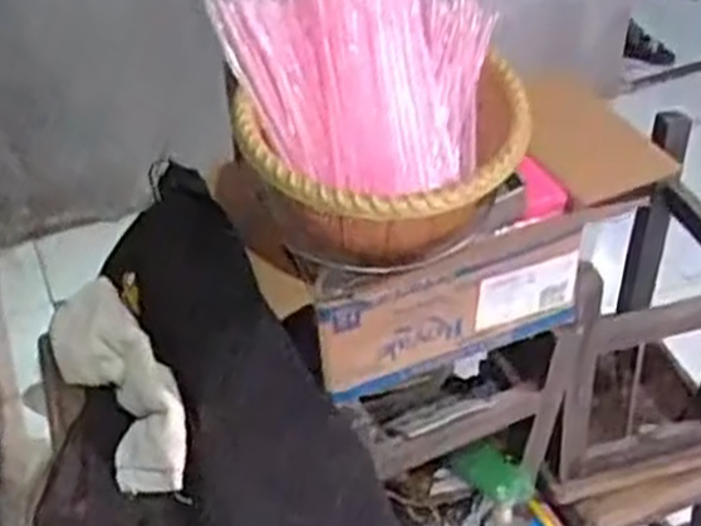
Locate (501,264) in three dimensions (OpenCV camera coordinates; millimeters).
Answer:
(160, 1, 1056)

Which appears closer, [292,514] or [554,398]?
[292,514]

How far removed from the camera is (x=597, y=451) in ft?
4.659

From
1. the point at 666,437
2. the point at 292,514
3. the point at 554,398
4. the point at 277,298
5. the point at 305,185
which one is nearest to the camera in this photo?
the point at 305,185

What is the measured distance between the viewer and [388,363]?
1092 millimetres

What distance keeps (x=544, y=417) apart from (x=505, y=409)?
0.214 ft

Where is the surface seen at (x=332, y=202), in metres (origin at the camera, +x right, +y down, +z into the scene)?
(-0.015, -0.050, 0.832)

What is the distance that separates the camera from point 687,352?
4.401 ft

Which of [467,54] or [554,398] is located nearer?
[467,54]

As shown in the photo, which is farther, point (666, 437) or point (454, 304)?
point (666, 437)

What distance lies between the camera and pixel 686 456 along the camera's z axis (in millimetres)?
1476

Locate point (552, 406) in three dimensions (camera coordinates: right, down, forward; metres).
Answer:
(0.255, 0.181, 1.268)

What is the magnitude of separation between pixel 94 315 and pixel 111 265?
4.03 inches

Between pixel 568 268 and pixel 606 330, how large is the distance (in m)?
0.160

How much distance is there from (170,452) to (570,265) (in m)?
0.482

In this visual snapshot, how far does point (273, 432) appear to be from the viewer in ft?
3.485

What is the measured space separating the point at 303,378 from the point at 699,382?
2.143 ft

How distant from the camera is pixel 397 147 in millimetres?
916

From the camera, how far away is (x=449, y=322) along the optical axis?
42.67 inches

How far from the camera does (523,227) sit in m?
1.045

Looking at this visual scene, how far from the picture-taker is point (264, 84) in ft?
2.878

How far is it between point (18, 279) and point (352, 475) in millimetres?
1396

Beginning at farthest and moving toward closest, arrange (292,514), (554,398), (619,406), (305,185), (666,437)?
(619,406), (666,437), (554,398), (292,514), (305,185)
